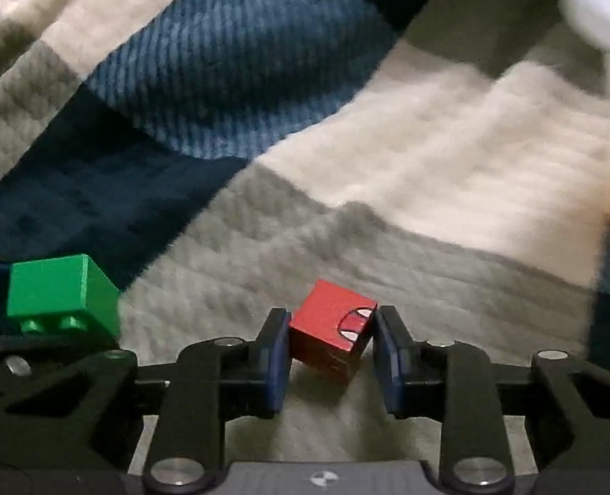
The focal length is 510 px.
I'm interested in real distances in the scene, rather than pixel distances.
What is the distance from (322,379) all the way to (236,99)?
6.62 inches

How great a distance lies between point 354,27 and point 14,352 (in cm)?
23.4

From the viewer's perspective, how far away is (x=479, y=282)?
0.191m

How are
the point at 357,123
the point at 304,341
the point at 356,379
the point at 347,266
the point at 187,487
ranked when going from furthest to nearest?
the point at 357,123, the point at 347,266, the point at 356,379, the point at 304,341, the point at 187,487

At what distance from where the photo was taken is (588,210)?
21.3cm

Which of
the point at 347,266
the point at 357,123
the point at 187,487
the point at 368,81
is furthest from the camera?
the point at 368,81

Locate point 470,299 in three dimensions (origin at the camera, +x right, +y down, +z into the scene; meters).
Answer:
(0.061, 0.020, 0.186)

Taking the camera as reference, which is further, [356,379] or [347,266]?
[347,266]

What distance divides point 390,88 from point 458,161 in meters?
0.068

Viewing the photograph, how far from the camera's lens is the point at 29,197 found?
0.813 ft

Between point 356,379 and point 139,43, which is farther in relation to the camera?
point 139,43

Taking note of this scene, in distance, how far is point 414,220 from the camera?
8.58 inches

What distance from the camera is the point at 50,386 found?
0.079 meters

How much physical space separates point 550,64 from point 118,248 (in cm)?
24.4

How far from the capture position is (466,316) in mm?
180

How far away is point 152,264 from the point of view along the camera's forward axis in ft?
0.678

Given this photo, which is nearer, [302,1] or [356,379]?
[356,379]

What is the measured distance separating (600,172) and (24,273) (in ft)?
0.842

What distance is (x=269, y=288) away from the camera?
0.644ft

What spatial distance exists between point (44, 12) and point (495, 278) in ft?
0.992

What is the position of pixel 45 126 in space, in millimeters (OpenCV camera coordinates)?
(-150, -66, 264)

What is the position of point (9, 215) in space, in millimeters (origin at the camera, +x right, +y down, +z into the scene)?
(-156, -14, 239)

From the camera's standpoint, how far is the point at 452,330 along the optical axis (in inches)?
6.94
